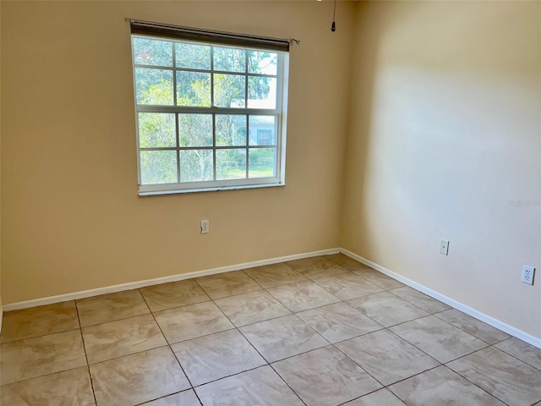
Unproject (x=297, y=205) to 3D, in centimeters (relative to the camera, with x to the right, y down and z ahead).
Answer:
(26, 2, 364)

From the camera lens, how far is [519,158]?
7.81ft

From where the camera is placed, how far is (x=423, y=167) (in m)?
3.02

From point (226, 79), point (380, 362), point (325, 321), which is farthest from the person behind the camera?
point (226, 79)

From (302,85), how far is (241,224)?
4.34 ft

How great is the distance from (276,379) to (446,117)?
6.92 ft

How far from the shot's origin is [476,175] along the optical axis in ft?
8.63

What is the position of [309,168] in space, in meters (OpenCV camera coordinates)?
(0.36, -0.32, 3.62)

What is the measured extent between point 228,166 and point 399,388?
2.08 metres

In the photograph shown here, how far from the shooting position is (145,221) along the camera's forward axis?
298cm

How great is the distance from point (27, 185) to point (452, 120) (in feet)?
9.58

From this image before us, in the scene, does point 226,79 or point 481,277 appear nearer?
point 481,277

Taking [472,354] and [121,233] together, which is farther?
[121,233]

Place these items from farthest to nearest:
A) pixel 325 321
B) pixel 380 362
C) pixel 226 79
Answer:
pixel 226 79, pixel 325 321, pixel 380 362

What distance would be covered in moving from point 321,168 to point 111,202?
6.14ft

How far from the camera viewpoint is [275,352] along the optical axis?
7.39 ft

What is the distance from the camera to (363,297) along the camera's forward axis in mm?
3000

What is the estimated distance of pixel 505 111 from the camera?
244cm

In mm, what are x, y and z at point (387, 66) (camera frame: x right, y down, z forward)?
(975, -1137, 3260)

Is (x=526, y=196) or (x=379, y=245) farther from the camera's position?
(x=379, y=245)

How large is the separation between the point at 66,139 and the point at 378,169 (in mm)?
2464

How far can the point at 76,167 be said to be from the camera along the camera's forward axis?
8.79ft

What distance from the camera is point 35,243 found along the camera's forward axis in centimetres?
265
